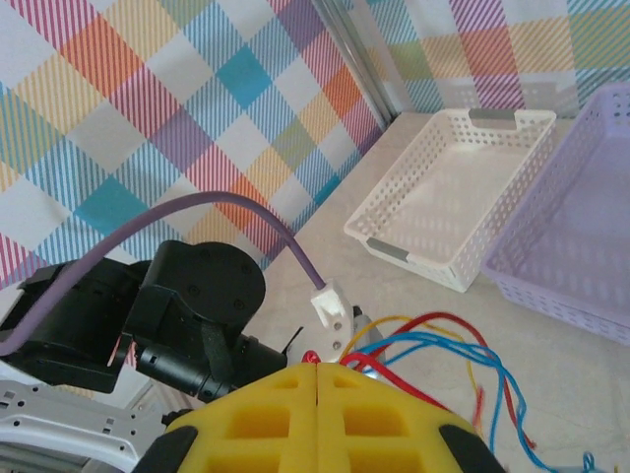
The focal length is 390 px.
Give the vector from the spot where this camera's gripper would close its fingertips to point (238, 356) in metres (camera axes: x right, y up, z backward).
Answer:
(-0.054, -0.051, -0.188)

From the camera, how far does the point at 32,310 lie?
8.76 inches

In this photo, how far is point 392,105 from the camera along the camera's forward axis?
0.945m

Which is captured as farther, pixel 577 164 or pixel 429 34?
pixel 429 34

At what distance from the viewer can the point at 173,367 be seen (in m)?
0.256

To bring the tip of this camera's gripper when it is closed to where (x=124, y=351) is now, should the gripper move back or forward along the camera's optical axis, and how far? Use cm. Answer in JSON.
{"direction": "forward", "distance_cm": 15.4}

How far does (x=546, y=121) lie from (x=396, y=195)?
9.83 inches

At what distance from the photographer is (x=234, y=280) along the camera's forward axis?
242 mm

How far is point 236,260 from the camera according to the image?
251mm

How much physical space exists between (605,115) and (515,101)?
0.178 metres

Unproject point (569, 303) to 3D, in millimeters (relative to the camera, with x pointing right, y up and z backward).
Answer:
(258, -65, -381)

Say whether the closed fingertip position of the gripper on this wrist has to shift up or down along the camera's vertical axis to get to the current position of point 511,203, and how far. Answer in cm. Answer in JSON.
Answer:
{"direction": "up", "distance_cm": 8.2}

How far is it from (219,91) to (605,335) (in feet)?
2.275

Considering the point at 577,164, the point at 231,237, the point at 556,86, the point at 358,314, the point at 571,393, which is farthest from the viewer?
the point at 231,237

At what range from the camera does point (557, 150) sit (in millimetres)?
500

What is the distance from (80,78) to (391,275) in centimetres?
58.0

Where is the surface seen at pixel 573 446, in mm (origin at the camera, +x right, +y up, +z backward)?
(257, -204, -375)

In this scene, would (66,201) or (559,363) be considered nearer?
(559,363)

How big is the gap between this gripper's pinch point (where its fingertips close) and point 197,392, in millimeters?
206

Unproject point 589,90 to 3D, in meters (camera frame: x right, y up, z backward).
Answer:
(0.433, 0.229, -0.594)

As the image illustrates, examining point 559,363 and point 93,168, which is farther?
point 93,168

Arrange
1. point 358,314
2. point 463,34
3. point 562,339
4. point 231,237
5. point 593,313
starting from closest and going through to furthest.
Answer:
point 358,314
point 593,313
point 562,339
point 463,34
point 231,237

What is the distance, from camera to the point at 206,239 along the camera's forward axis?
2.582 ft

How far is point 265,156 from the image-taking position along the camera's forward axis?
817 millimetres

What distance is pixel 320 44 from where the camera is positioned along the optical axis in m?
0.823

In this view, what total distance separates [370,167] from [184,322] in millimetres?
684

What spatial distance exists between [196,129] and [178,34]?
15.9 cm
